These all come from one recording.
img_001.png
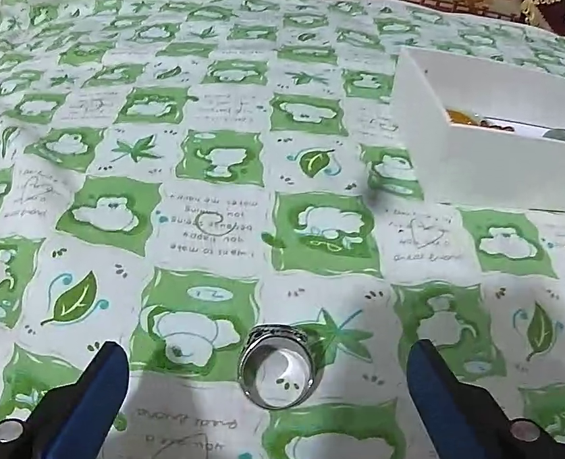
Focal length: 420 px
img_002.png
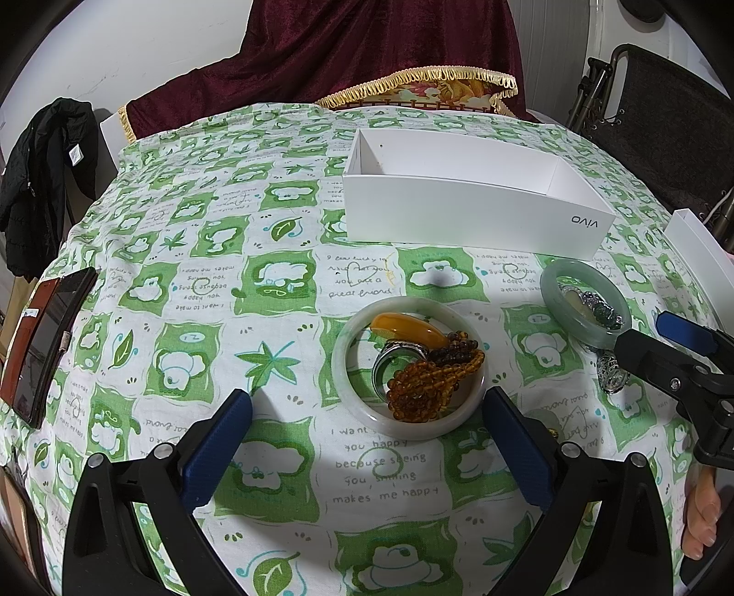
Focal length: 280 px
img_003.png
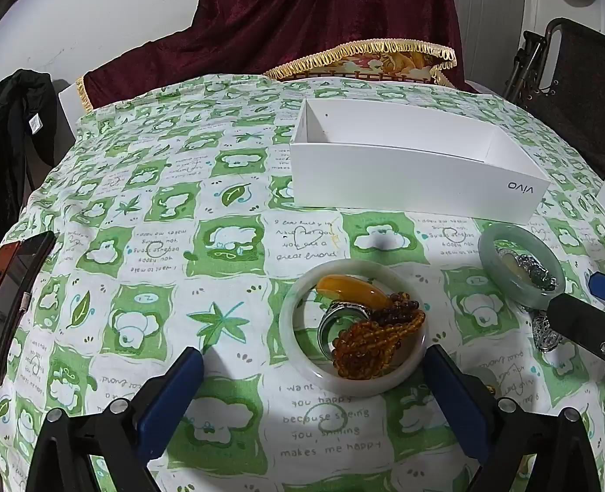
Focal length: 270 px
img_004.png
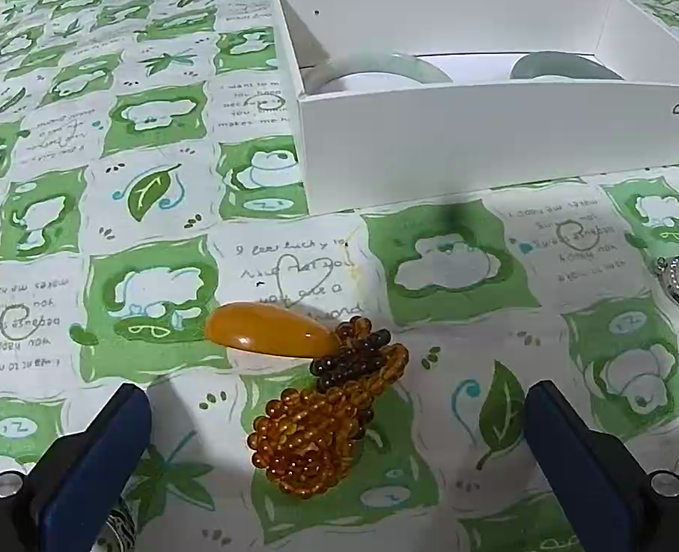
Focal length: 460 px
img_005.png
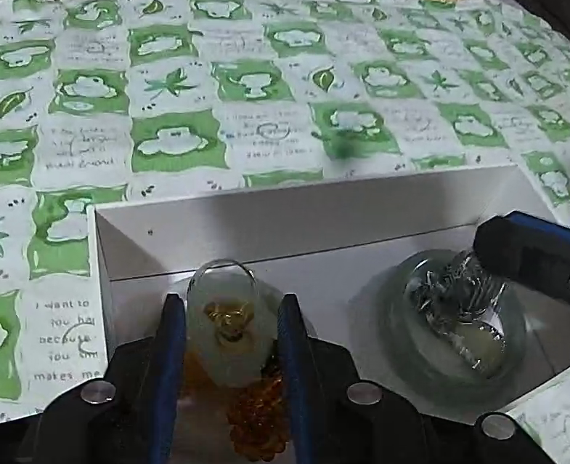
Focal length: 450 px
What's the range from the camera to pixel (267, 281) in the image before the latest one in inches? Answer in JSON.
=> {"answer_in": 5.2}
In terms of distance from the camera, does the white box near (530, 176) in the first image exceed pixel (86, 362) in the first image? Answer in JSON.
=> {"answer": true}
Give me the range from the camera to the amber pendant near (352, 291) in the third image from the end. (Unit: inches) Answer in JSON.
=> {"answer_in": 4.4}
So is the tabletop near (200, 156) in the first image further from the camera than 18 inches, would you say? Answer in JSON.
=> {"answer": false}
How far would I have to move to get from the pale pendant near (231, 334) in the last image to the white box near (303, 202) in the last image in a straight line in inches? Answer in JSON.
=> {"answer_in": 2.1}
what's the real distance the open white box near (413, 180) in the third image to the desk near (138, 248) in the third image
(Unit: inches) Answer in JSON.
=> {"answer_in": 7.0}
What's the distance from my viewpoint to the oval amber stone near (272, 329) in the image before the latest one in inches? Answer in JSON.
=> {"answer_in": 4.4}
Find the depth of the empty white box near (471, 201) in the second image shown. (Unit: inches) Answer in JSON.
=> {"answer_in": 5.6}
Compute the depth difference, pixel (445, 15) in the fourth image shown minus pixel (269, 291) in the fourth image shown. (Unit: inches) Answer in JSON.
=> {"answer_in": 2.2}
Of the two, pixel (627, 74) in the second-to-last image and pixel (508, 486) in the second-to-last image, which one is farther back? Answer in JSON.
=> {"answer": "pixel (627, 74) in the second-to-last image"}
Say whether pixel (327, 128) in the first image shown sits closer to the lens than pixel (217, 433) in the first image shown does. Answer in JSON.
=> {"answer": false}
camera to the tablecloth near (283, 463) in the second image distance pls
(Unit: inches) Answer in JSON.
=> {"answer_in": 3.7}
